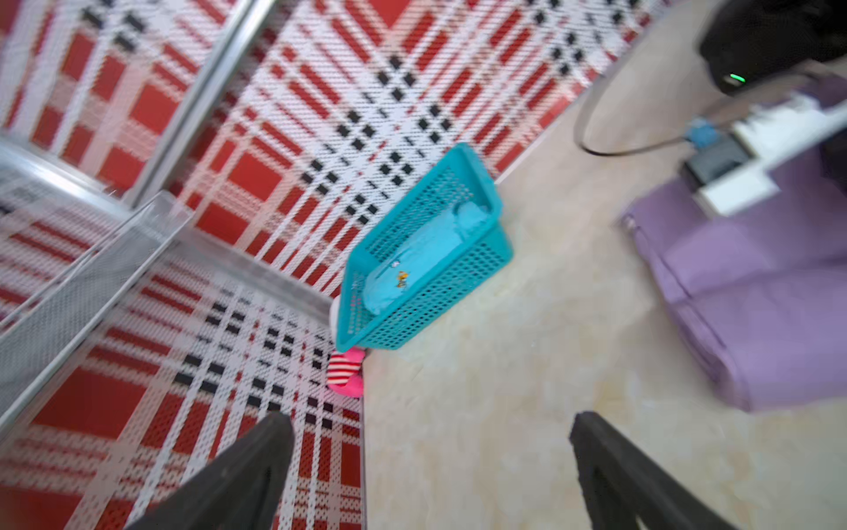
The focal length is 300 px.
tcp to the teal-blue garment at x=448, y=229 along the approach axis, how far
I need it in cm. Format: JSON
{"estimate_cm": 38}
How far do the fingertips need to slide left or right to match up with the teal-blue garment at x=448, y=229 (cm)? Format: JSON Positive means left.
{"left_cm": -3}
